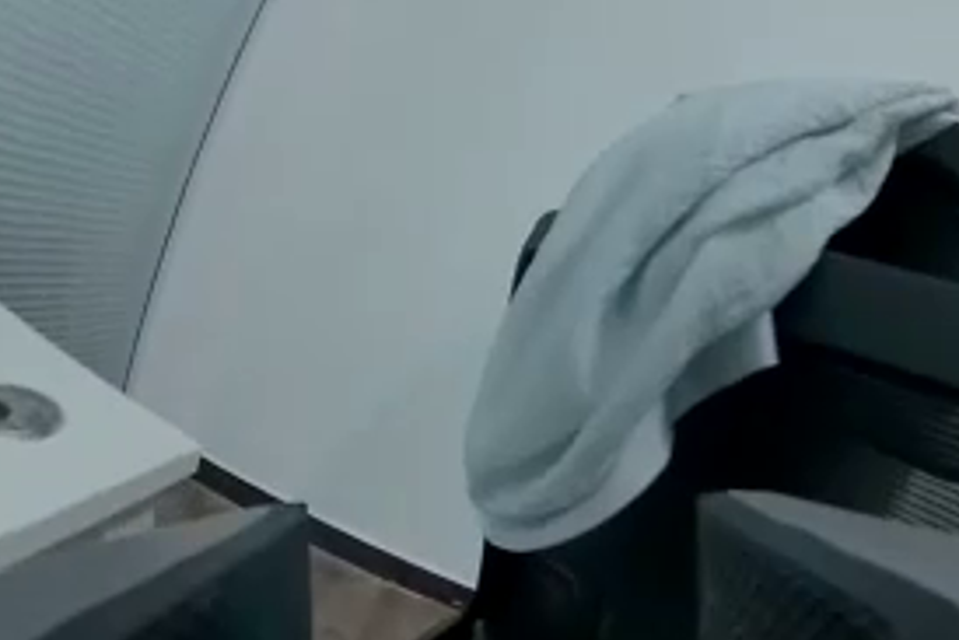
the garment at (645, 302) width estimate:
0.109 m.
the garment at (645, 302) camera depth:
0.198 m.
